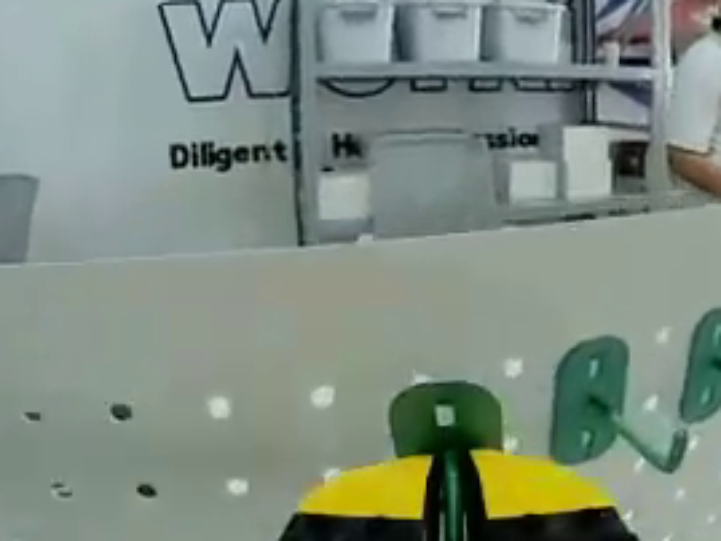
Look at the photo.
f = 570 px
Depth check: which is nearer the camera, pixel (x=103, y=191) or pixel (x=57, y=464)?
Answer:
pixel (x=57, y=464)
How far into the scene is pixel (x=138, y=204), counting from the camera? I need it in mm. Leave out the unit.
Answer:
2393
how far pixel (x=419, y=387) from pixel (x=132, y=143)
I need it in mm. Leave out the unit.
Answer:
2479
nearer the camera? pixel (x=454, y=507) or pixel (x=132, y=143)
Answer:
pixel (x=454, y=507)
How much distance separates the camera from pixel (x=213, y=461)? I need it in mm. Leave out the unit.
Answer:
140
